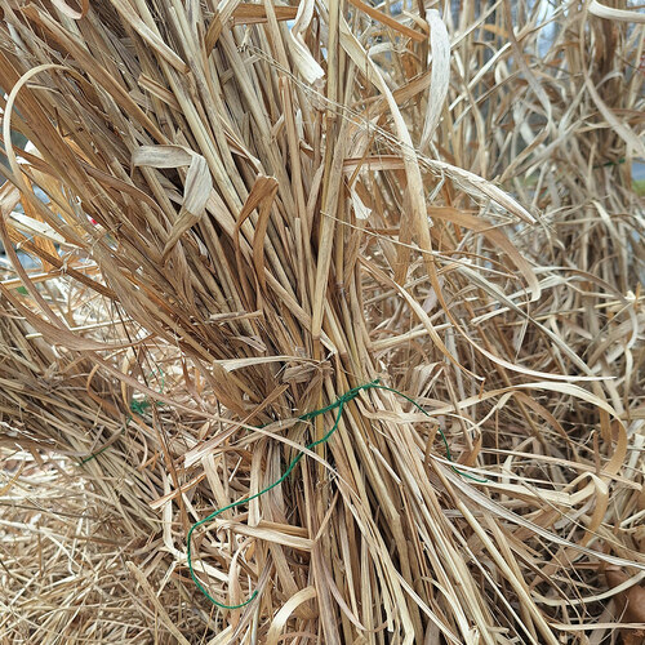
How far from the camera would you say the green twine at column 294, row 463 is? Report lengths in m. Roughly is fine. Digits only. 0.81
